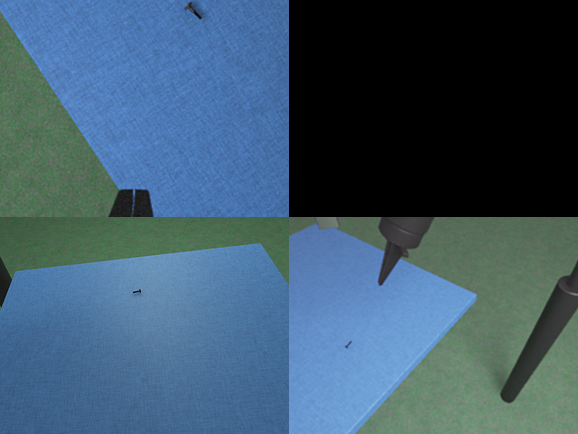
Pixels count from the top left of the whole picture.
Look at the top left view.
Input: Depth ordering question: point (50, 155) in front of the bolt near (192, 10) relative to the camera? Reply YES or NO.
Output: NO
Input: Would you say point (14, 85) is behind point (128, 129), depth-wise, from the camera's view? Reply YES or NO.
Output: YES
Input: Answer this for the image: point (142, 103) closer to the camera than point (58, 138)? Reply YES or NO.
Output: YES
